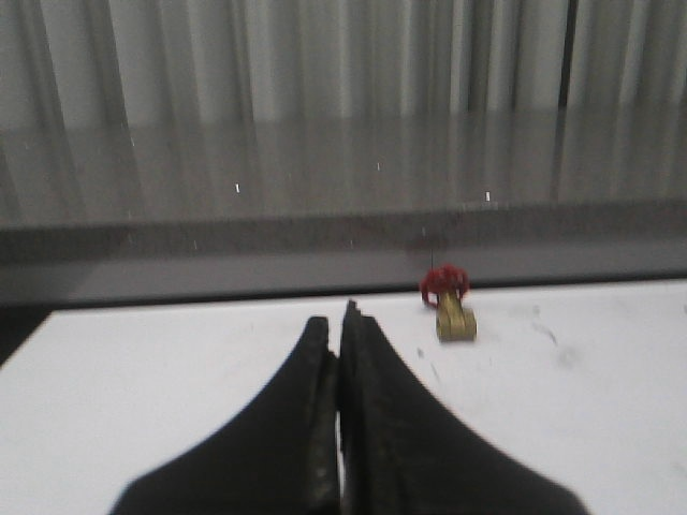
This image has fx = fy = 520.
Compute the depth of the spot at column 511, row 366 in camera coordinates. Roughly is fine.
0.46 meters
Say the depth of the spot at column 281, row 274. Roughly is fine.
0.59 meters
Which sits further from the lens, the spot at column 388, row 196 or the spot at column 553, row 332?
the spot at column 388, row 196
